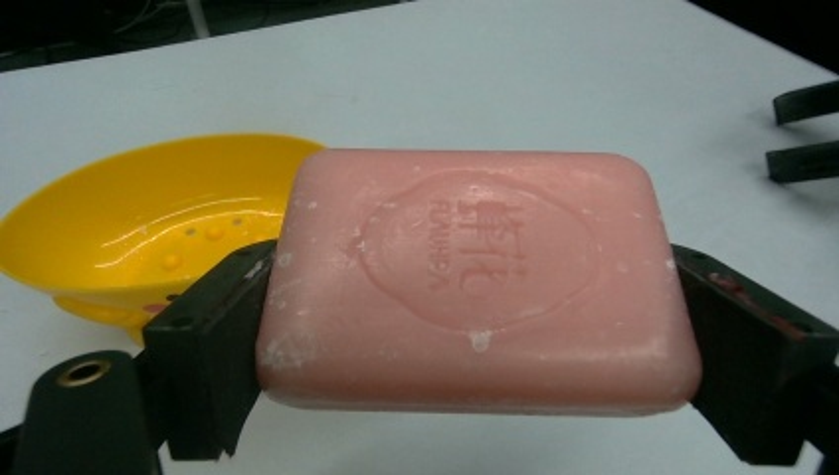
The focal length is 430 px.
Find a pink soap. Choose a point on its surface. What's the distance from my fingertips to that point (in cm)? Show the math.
Where the fingertips would meet: pixel (458, 262), depth ≈ 11.2 cm
Pink soap: pixel (475, 291), depth ≈ 7.2 cm
Ahead = object depth − fingertip depth = 7.2 − 11.2 = -4.0 cm
Right of the fingertips ≈ -0.1 cm
Down from the fingertips ≈ 0.3 cm
Distance = √(ahead² + right² + down²) = √((-4.0)² + (-0.1)² + 0.3²) = 4.0 cm
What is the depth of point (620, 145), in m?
0.301
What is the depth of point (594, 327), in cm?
6.9
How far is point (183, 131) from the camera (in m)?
0.269
